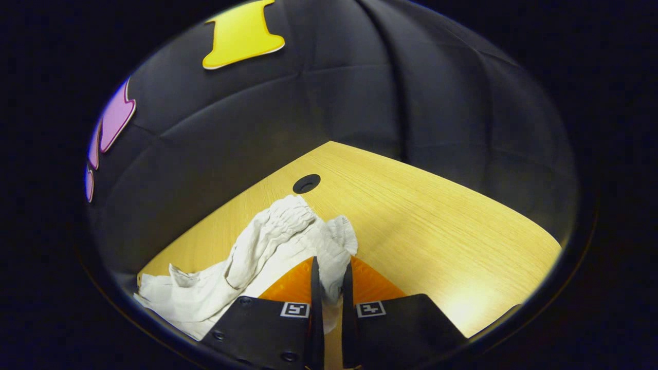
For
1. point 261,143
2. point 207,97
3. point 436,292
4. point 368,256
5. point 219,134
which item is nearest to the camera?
point 436,292

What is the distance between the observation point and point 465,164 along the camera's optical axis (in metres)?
0.358

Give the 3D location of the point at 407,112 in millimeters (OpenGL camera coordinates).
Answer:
(213, 237, -368)

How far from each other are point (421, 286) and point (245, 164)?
0.372 meters

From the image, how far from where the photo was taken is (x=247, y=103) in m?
0.241

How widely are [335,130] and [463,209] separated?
358mm

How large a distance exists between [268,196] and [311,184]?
91mm

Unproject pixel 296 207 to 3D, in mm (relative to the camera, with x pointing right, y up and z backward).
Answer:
(-33, -20, -161)

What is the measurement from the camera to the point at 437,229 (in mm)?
140

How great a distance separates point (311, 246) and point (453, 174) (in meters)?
0.480

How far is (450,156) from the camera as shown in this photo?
0.372 m

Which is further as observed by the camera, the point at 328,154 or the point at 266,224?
the point at 328,154

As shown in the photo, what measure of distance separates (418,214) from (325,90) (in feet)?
1.150

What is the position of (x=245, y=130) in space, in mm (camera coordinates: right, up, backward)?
(-165, 132, -274)

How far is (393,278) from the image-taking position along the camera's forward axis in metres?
0.119

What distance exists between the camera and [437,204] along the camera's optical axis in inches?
6.45

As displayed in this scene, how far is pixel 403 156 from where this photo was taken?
1.521 ft

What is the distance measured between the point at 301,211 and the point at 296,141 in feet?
0.859

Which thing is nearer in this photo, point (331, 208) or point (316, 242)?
point (316, 242)

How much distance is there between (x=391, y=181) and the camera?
0.742 feet

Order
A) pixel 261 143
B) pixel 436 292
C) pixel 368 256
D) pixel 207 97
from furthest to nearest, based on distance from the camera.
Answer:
pixel 261 143
pixel 207 97
pixel 368 256
pixel 436 292

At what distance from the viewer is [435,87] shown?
0.275 m

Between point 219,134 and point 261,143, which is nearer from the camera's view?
point 219,134
